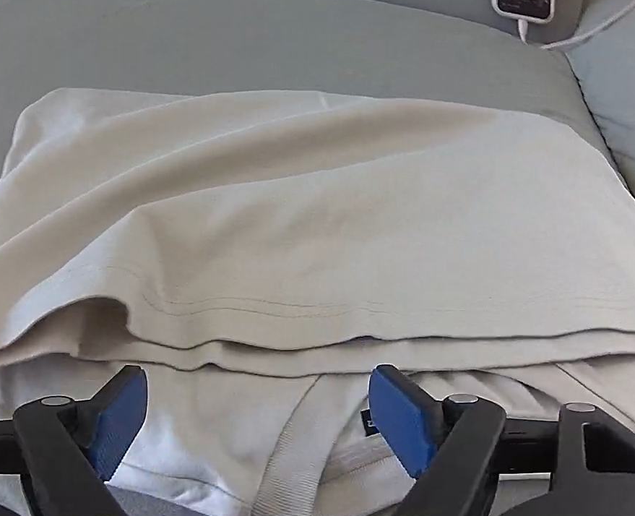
pixel (x=81, y=150) camera distance: 26.4cm
measured depth of the collar @ (x=294, y=455): 17.2cm
nearer of the beige T-shirt @ (x=294, y=231) and pixel (x=82, y=320): pixel (x=82, y=320)
nearer the camera, pixel (x=288, y=250) or pixel (x=454, y=378): pixel (x=454, y=378)
